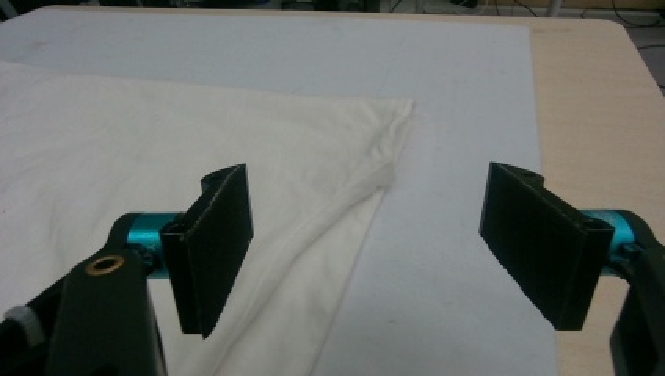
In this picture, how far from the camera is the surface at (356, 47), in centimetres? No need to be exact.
36 cm
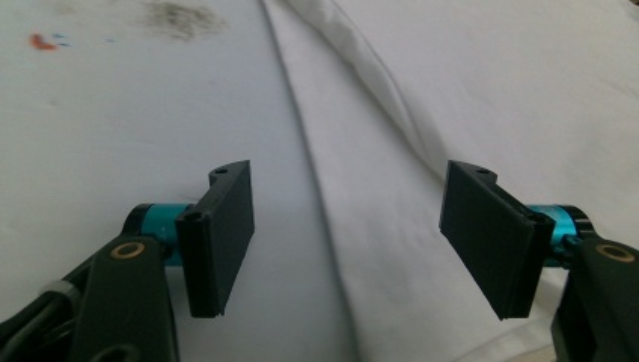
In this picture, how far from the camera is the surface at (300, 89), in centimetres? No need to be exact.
15 cm
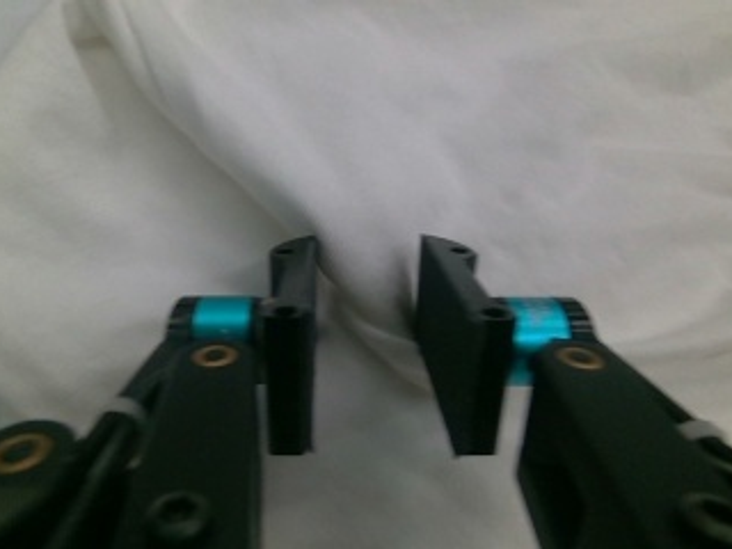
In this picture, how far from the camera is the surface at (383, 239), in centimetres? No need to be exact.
11 cm
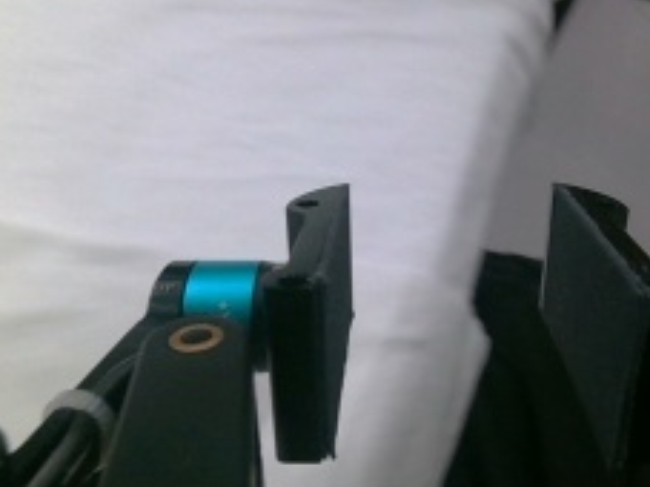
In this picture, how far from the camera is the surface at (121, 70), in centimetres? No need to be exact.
19 cm
